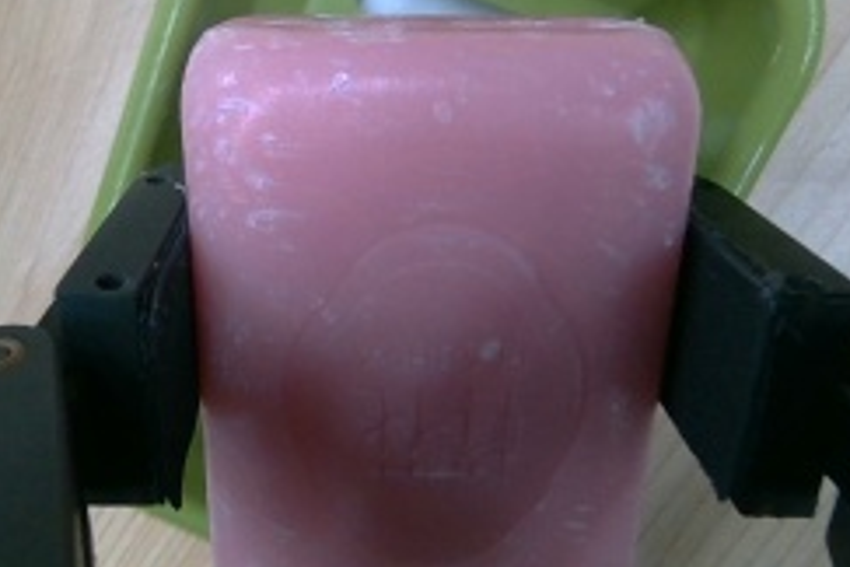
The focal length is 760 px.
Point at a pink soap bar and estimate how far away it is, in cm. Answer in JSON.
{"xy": [438, 162], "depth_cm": 7.0}
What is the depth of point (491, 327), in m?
0.07
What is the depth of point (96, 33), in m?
0.15
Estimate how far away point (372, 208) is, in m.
0.07
